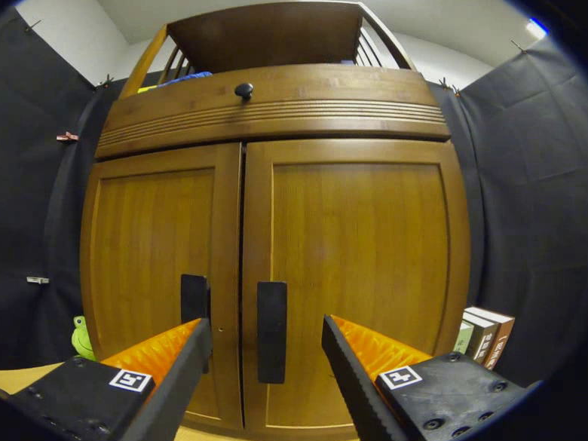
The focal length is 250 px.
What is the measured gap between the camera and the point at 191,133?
11.54 inches

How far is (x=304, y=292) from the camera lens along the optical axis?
10.17 inches

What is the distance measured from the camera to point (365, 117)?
28.1 cm

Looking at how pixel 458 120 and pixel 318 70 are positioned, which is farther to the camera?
pixel 458 120

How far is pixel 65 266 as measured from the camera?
61.1 centimetres

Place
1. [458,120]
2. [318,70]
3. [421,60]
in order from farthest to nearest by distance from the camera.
[421,60] > [458,120] > [318,70]

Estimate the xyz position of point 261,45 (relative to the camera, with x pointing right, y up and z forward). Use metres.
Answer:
(-0.084, 0.654, 0.597)

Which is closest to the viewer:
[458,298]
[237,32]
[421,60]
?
[458,298]

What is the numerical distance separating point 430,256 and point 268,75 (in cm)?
36.4

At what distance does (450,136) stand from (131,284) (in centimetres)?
49.4

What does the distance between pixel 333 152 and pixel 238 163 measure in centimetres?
11.6

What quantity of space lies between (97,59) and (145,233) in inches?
83.53

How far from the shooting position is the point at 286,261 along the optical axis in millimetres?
265

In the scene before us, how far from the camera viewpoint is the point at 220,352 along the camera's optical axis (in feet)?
0.828

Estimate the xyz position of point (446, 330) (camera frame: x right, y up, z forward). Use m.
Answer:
(0.199, -0.158, 0.233)

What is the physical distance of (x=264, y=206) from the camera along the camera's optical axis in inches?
10.79

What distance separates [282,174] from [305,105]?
0.385 feet

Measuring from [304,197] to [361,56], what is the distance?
64.8 centimetres

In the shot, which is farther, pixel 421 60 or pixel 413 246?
pixel 421 60

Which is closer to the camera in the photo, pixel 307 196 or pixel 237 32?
pixel 307 196

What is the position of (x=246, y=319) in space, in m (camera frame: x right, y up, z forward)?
(-0.052, -0.131, 0.256)

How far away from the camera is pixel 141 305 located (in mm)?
260

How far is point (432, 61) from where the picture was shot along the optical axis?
1350mm
